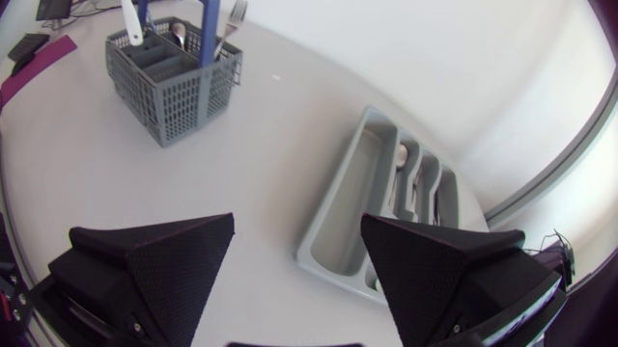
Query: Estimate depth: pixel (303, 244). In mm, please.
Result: Measured from the camera, pixel (303, 244) is 239 mm away.
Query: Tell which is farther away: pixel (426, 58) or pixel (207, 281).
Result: Of the pair pixel (426, 58) and pixel (207, 281), the one farther out is pixel (426, 58).
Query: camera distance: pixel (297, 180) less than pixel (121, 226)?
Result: No.
